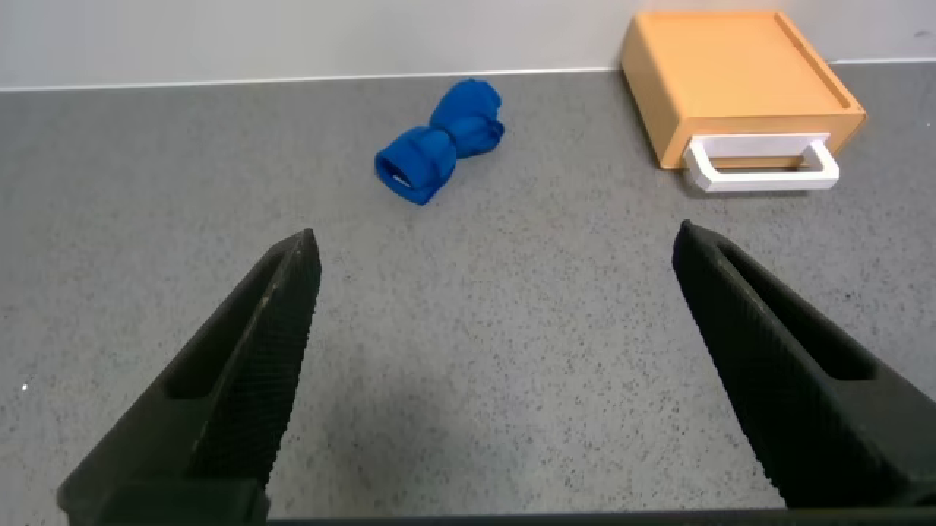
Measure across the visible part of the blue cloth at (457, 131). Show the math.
Physical span ~ 17.1 cm
Endpoints: (392, 189), (498, 95)
Span in pixels = sqrt((498 - 392)**2 + (189 - 95)**2) = 142 px
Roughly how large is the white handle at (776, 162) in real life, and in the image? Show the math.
Physical span ~ 14.9 cm
Endpoints: (688, 164), (834, 161)
Span in pixels = sqrt((834 - 688)**2 + (164 - 161)**2) = 146 px
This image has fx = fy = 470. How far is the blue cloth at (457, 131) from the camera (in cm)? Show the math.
Depth = focal length * physical span / span in pixels = 470 * 17.1 / 142 = 56.6 cm
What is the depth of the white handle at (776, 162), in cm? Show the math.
Depth = focal length * physical span / span in pixels = 470 * 14.9 / 146 = 48.0 cm
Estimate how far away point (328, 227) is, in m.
0.502
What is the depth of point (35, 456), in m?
0.371
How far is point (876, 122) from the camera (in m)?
0.588
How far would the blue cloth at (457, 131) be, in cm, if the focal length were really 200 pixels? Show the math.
Depth = focal length * physical span / span in pixels = 200 * 17.1 / 142 = 24.1 cm
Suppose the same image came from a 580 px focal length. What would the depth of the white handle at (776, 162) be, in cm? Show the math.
Depth = focal length * physical span / span in pixels = 580 * 14.9 / 146 = 59.2 cm
